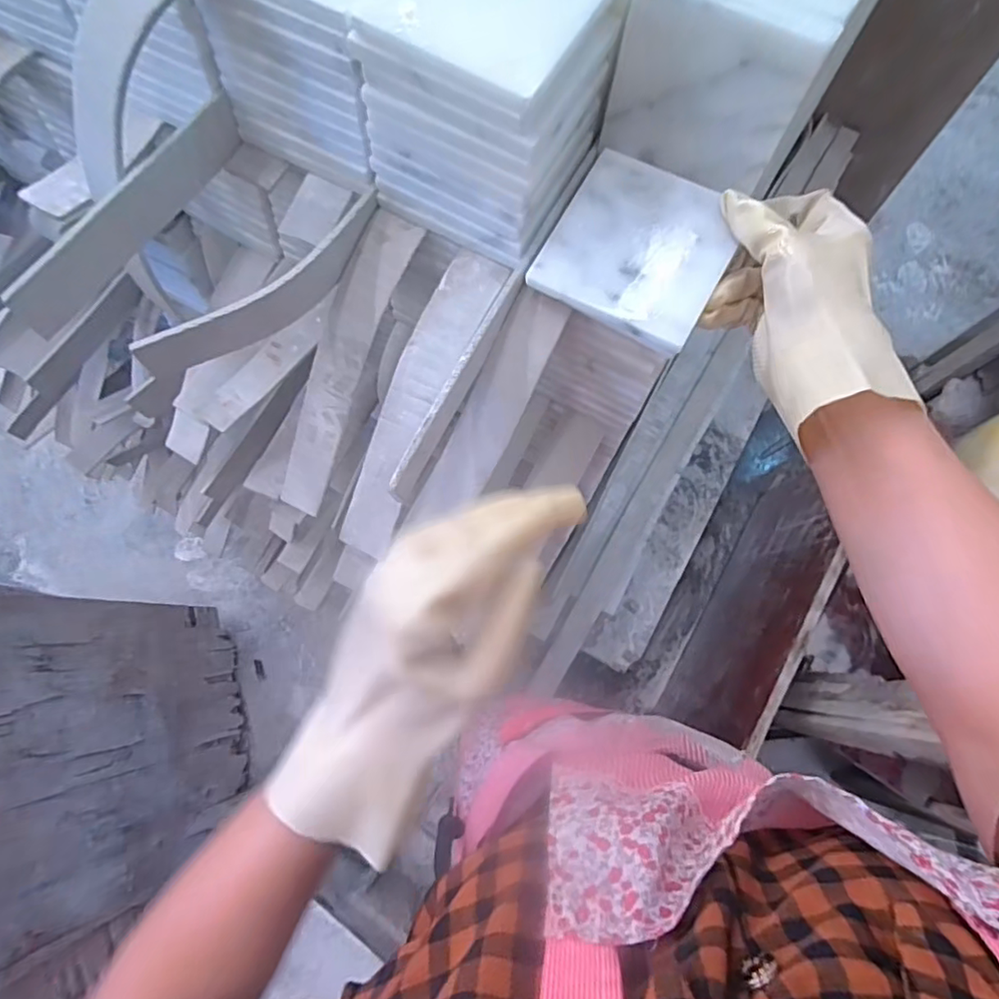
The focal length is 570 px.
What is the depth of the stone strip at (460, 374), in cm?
33.4
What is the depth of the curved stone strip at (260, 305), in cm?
34.4
